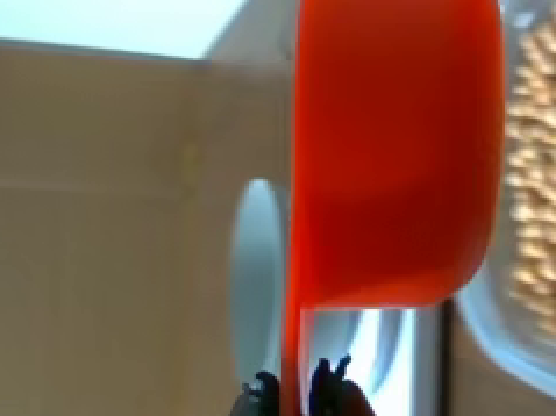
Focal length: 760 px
What's the range from the camera to point (184, 22)? (in millimetres) Number only.

1021

Is point (170, 240) nearer to the camera than point (510, 224), or the other way round?

point (510, 224)

How much is the distance from point (429, 152) to point (170, 240)? (in millimetres) Number only.

1138

